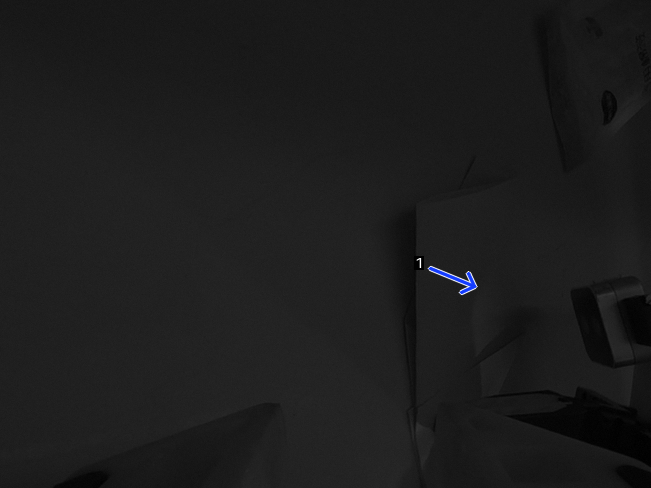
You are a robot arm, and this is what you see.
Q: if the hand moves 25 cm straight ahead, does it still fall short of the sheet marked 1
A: No.
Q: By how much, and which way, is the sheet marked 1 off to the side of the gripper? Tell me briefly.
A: 6.3 cm right to line up with the sheet marked 1.
